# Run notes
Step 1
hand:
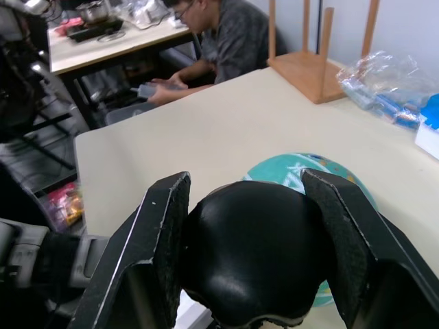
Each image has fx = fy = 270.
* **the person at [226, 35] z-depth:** 1.153 metres.
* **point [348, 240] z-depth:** 0.065 metres.
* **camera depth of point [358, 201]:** 0.069 metres.
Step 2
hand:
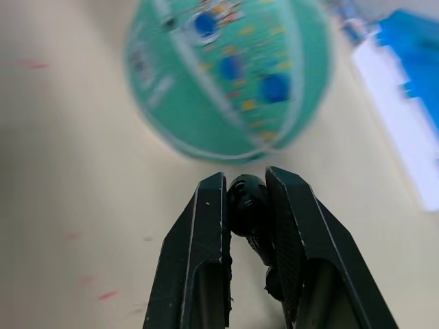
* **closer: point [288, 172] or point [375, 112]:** Point [288, 172].
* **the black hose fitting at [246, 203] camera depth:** 0.083 metres.
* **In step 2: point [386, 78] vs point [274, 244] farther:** Point [386, 78].
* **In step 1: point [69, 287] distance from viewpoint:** 0.322 metres.
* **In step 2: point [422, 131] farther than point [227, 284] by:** 0.314 metres.
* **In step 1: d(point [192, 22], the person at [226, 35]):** 0.255 metres.
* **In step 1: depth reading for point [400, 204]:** 0.432 metres.
